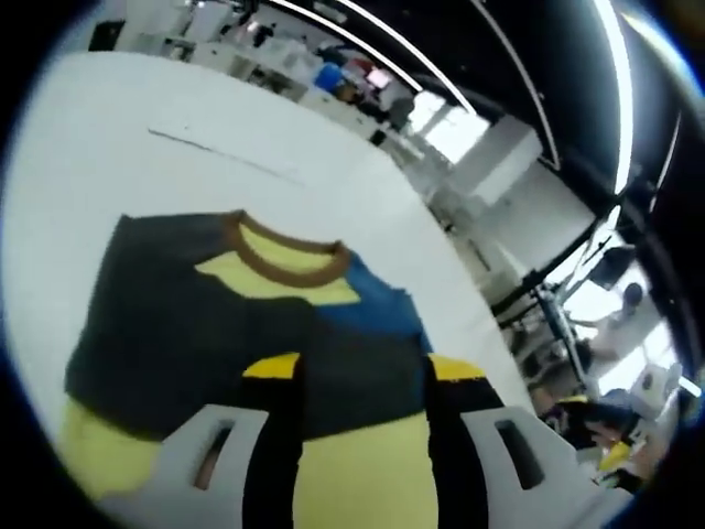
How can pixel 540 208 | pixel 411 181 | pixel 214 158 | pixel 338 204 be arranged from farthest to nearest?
pixel 540 208
pixel 411 181
pixel 338 204
pixel 214 158

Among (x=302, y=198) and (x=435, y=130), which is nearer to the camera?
(x=302, y=198)

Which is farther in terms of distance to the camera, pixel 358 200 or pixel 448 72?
pixel 448 72

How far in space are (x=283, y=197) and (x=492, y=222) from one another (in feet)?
16.617

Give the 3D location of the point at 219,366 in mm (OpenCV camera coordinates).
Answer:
(-89, 67, 115)

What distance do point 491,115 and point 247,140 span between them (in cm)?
614.3

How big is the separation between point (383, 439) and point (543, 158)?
5.538 metres

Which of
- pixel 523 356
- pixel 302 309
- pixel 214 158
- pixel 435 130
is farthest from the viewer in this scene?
pixel 435 130

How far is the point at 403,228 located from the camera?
1.579 feet

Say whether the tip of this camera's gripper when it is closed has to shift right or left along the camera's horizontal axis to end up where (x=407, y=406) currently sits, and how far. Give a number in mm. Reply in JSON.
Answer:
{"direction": "right", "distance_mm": 43}

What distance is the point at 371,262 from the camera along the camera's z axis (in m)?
0.318

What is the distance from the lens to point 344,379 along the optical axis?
0.166m

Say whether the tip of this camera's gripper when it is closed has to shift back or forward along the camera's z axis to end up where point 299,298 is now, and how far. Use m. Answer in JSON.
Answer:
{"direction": "forward", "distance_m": 0.063}

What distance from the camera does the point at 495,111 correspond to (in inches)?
157.07

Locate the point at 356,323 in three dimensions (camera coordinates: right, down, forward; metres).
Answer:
(-0.006, 0.062, 0.220)

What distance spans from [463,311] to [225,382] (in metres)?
0.404

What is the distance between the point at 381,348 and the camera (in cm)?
21.5

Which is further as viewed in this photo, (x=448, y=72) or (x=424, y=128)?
(x=424, y=128)

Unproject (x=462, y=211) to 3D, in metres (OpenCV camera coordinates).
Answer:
(1.450, -0.693, 3.155)

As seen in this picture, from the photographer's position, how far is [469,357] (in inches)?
12.44

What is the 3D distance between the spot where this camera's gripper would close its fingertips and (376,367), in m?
0.086

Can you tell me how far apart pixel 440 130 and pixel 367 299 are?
7.035 metres

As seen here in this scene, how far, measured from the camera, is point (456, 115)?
5400 millimetres

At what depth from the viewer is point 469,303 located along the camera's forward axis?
0.453 m

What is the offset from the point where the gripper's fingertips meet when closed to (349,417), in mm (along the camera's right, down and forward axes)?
(-7, 67, 21)

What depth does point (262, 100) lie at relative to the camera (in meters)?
0.525

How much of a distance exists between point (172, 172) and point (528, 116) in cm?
493.1
